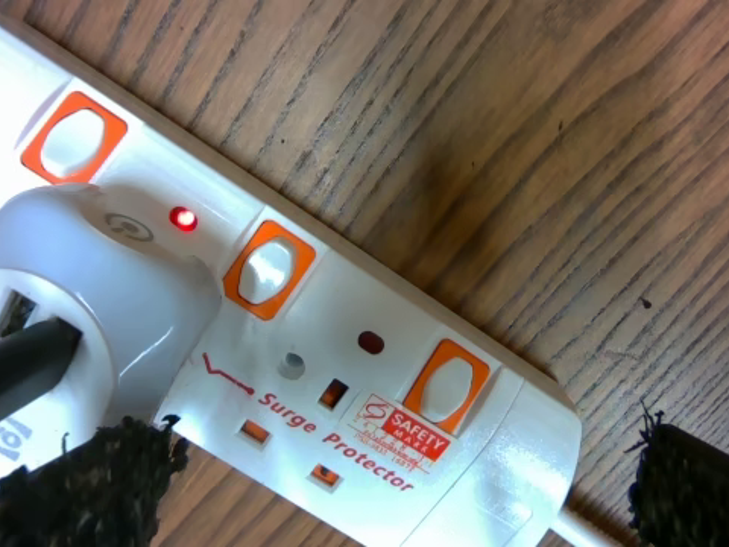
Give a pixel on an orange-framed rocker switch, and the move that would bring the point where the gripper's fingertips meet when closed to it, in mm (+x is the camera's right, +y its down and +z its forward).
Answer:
(271, 269), offset (-31, -35, 30)

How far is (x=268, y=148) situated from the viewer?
0.459 ft

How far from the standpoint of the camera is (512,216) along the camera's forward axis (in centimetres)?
13.6

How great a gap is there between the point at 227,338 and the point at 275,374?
0.015 metres

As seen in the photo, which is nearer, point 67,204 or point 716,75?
point 67,204

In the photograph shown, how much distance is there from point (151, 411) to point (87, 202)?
0.145 ft

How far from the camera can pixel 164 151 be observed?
0.405 feet

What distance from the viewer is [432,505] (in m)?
0.132

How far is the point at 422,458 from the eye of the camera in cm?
12.9

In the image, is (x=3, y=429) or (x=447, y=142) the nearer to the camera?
(x=3, y=429)

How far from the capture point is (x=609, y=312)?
0.458 feet

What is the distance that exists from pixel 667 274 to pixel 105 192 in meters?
0.149

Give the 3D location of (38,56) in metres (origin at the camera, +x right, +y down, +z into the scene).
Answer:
(-0.078, -0.052, 0.125)

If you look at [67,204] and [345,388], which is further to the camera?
[345,388]

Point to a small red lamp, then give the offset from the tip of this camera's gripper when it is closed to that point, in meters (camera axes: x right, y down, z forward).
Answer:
[186,221], offset (-0.051, -0.047, 0.028)

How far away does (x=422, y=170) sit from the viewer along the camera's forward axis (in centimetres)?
13.6

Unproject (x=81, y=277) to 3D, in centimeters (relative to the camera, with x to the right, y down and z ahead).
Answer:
(-5.2, 0.1, 9.5)

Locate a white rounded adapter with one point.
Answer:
(154, 297)

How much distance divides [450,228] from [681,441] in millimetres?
78

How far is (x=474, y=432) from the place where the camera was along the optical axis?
0.416 ft
